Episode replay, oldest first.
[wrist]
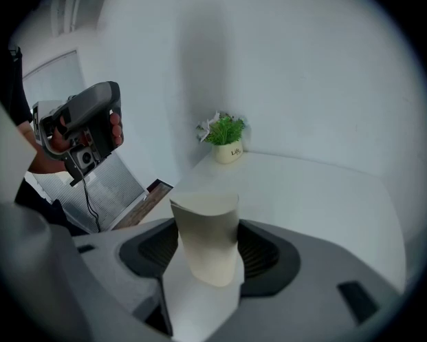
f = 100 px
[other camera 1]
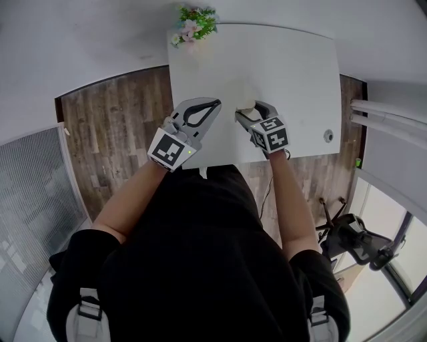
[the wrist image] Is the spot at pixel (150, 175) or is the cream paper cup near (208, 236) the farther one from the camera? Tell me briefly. The spot at pixel (150, 175).
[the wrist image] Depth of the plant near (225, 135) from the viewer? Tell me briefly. I'd say 33.3cm.
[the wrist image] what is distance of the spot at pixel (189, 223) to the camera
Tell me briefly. Around 7.7cm.
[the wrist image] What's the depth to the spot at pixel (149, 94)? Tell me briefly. 49.6cm.
